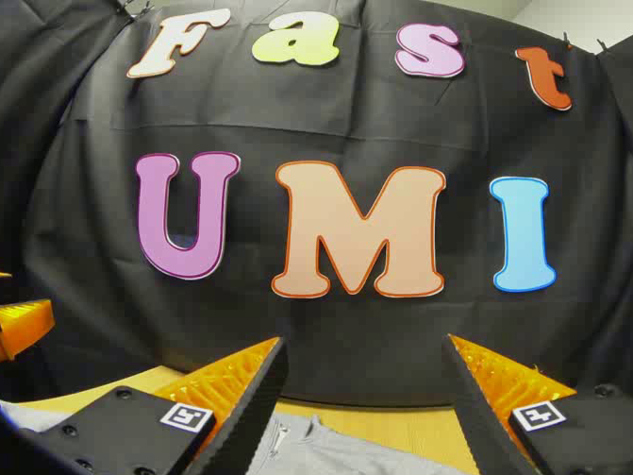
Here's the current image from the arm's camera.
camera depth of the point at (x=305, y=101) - 27 inches
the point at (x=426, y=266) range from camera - 24 inches
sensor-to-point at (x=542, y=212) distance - 24 inches
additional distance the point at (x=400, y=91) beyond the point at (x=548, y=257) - 4 inches
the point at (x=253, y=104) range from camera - 26 inches
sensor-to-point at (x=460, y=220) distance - 25 inches
